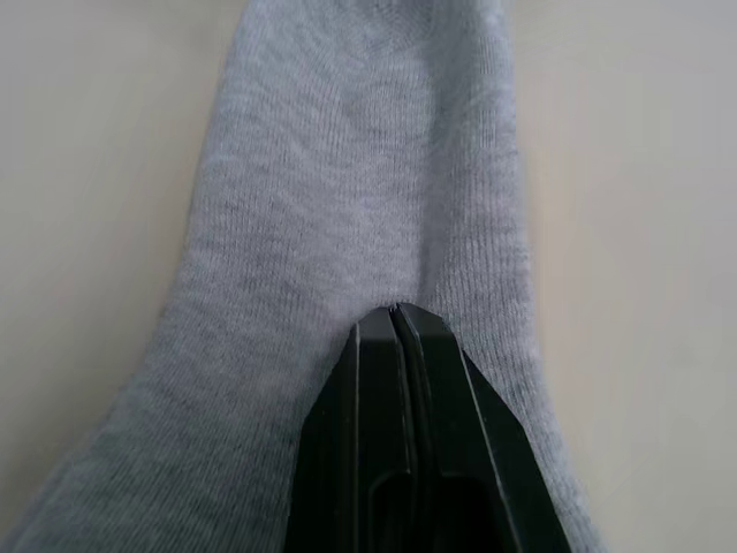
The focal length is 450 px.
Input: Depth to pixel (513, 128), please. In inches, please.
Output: Approximately 4.2 in.
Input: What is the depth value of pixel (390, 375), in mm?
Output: Looks like 66 mm.
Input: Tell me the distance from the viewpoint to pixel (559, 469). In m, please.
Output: It's roughly 0.078 m from the lens.
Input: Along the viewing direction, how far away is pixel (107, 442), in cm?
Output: Roughly 7.2 cm from the viewpoint.
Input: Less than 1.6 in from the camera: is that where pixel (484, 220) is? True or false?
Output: false
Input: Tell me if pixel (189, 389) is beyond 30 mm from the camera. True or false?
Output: true
